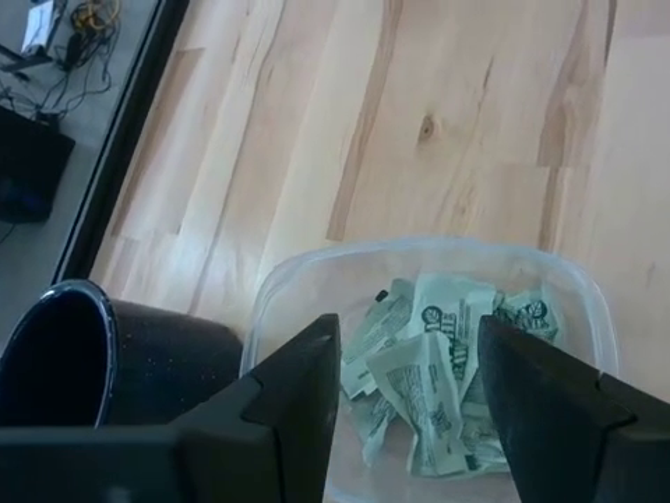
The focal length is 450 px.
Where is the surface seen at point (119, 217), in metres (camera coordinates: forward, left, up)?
(0.386, 0.177, 0.028)

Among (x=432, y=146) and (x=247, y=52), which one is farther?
(x=247, y=52)

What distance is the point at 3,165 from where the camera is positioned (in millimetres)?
2212

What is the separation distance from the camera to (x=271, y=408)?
2.49 inches

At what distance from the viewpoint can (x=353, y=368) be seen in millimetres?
202

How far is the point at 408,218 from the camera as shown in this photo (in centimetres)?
23.2

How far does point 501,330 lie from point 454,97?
17.7 cm

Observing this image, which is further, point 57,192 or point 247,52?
point 57,192

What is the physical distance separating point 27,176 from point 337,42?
249.4 cm

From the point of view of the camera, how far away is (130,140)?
1.314ft

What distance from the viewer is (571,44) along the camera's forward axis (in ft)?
0.68

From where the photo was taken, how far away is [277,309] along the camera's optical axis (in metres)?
0.26

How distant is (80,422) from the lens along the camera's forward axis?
25.2cm

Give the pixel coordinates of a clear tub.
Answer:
(299, 305)

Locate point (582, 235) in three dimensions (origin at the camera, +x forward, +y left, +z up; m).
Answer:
(0.182, -0.104, 0.007)

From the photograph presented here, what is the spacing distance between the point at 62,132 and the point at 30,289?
0.89 m

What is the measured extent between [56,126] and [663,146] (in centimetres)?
300.4

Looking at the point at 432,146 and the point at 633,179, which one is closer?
the point at 633,179
